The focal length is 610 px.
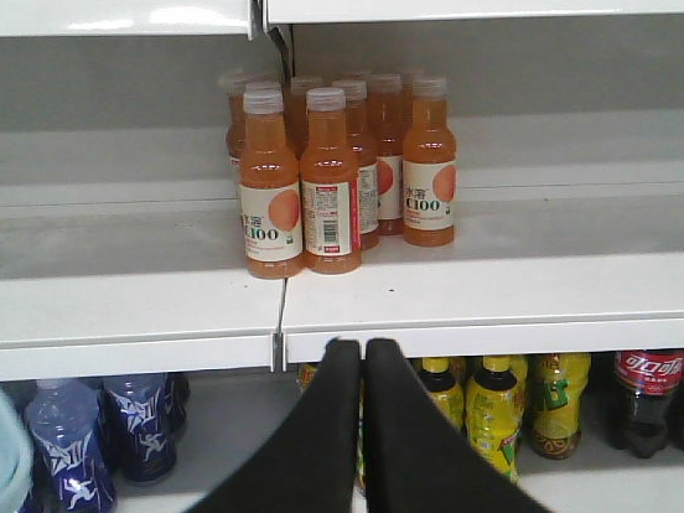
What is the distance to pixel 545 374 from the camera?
0.769 metres

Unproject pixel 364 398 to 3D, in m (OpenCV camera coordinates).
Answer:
(0.004, 0.023, 0.099)

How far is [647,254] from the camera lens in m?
0.697

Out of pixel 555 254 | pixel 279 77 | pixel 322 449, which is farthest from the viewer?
pixel 279 77

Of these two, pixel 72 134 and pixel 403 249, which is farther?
pixel 72 134

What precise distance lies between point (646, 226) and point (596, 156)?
0.140 meters

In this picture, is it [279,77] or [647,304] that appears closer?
[647,304]

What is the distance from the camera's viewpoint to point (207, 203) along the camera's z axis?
34.30 inches

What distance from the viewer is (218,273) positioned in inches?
27.03

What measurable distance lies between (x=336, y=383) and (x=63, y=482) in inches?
28.42

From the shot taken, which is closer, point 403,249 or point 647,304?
point 647,304

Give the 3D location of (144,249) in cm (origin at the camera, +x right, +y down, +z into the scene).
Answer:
(-23.9, -0.8, 75.3)

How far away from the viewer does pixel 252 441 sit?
876mm

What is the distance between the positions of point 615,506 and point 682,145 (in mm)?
497

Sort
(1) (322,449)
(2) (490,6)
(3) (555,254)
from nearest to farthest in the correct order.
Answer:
(1) (322,449)
(2) (490,6)
(3) (555,254)

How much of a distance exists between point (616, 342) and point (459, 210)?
0.319 m

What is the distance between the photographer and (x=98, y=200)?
34.14 inches

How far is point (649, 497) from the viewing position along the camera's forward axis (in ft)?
2.471

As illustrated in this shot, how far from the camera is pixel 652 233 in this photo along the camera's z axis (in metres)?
0.752

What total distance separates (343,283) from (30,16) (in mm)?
368

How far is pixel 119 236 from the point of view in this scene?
2.612 feet

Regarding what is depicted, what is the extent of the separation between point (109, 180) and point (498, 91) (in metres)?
0.549

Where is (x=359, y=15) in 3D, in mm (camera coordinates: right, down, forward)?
(13, -179, 450)
